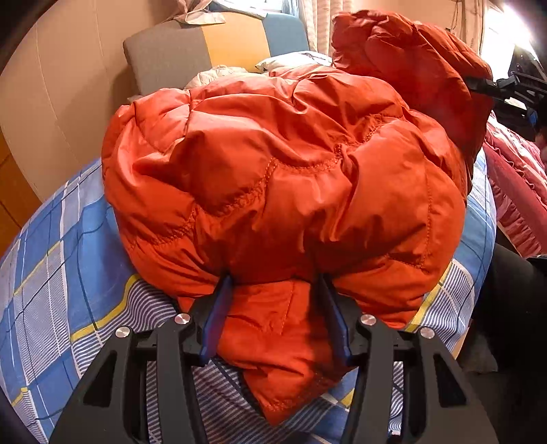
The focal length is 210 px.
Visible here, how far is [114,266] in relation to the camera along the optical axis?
0.507 ft

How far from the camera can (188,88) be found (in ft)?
2.155

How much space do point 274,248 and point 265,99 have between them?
0.097 m

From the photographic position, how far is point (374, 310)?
10.1 centimetres

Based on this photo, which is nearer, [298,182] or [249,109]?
[298,182]

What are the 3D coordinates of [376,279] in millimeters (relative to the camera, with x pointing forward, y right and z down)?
(99, 54, 26)

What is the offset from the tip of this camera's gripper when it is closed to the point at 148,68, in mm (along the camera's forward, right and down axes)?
(484, -557, -757)

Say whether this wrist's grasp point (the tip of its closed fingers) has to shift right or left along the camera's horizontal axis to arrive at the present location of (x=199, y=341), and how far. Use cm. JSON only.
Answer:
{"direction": "left", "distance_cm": 2.8}

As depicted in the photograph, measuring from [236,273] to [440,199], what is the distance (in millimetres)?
125

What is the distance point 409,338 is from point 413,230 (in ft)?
0.175

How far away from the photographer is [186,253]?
0.372 ft

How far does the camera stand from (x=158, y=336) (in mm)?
64

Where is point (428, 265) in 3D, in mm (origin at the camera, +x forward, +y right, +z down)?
(94, 87, 20)

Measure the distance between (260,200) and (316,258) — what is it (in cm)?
4.0

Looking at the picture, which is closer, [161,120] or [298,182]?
[298,182]

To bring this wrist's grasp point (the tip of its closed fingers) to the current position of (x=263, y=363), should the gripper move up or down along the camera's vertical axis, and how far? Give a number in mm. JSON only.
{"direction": "down", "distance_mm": 36}

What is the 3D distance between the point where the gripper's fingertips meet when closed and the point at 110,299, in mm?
141

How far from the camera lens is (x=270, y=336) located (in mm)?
105

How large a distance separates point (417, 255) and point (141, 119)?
0.203m

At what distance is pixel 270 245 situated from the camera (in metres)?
0.102

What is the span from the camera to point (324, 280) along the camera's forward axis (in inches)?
4.12

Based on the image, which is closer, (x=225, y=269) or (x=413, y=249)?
(x=413, y=249)

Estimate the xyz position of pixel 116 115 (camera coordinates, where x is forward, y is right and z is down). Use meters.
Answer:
(0.120, -0.129, -0.094)

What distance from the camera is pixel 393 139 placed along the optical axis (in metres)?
0.097

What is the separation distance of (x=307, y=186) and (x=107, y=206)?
0.812ft
